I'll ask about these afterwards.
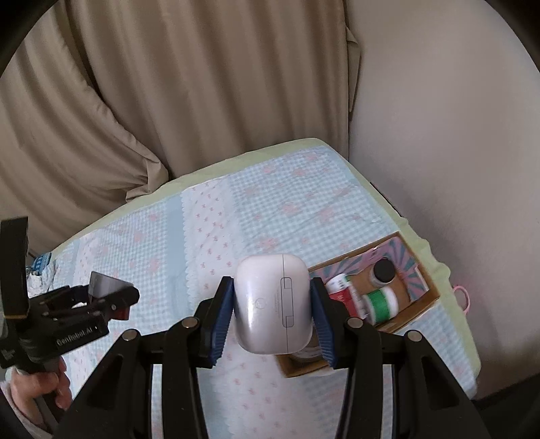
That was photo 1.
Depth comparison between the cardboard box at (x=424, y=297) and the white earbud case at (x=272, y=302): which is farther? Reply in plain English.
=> The cardboard box.
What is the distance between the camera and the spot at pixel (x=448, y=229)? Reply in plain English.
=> Its depth is about 44.9 centimetres.
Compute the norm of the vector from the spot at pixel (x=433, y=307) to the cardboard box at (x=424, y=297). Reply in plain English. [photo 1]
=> Estimated: 7.7 centimetres.
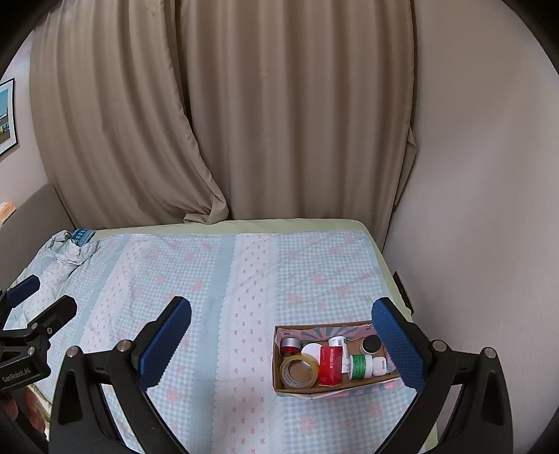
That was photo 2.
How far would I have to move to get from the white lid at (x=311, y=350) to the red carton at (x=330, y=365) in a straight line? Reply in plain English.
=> Best guess: 6.7 centimetres.
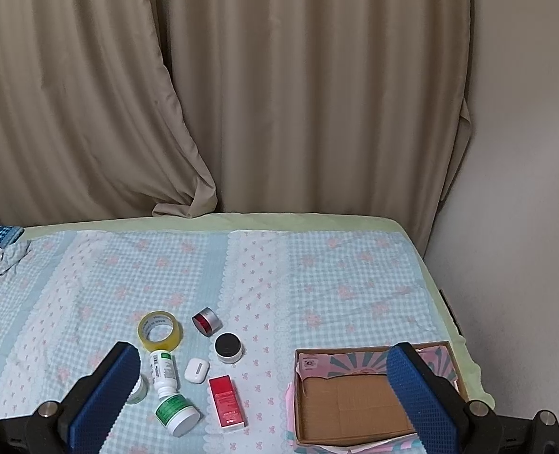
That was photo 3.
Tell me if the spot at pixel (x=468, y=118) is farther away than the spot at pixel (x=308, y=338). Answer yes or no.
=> yes
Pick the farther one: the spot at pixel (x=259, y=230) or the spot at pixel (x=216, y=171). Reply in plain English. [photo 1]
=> The spot at pixel (x=216, y=171), I'd say.
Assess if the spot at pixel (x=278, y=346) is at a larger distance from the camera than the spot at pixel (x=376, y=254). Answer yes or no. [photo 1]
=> no
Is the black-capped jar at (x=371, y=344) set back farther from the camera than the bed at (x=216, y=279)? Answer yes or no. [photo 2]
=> no
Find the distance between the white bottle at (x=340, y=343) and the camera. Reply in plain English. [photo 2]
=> 48.0 centimetres from the camera.
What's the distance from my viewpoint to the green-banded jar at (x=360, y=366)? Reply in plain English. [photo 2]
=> Close to 41.0 centimetres.
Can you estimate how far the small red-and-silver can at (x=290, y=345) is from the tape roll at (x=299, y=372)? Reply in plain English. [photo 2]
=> 7.6 centimetres or so.
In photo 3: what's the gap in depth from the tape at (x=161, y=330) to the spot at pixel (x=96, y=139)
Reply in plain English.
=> About 26.0 centimetres further away.
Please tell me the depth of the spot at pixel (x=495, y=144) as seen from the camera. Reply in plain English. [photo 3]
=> It's about 60.9 centimetres away.
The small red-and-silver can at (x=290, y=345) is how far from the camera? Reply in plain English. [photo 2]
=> The small red-and-silver can at (x=290, y=345) sits about 48.7 centimetres away.
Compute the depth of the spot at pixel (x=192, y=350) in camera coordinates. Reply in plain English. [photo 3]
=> Somewhere near 54.5 centimetres.
